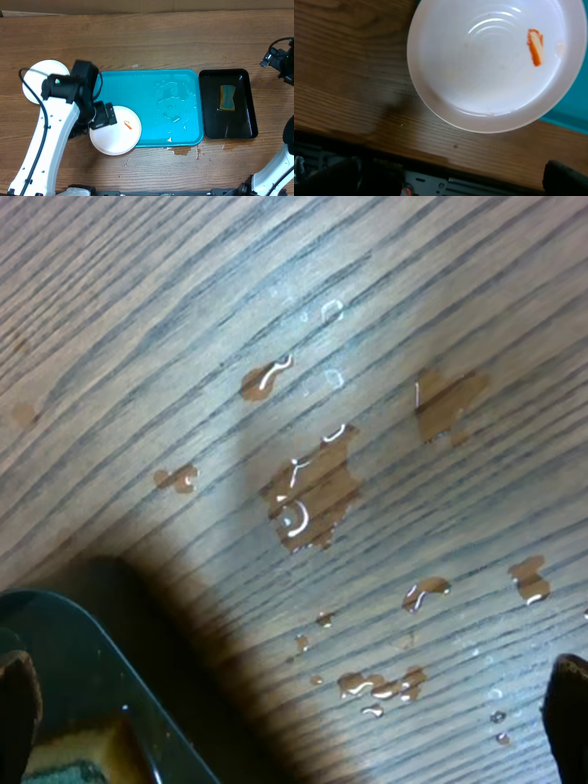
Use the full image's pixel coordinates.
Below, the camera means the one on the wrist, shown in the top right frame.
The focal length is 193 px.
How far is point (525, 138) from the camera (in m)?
0.28
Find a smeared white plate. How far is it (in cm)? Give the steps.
Pixel: (491, 63)
Endpoints: (407, 63), (582, 63)
Size in the image = 582 - 407 = 175 px
True size ≈ 18.6 cm
Distance from the camera = focal length * true size / size in the image = 193 * 18.6 / 175 = 20.5 cm
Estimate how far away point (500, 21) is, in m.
0.20
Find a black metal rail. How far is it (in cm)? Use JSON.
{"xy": [438, 185], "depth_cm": 31.5}
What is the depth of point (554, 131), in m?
0.27
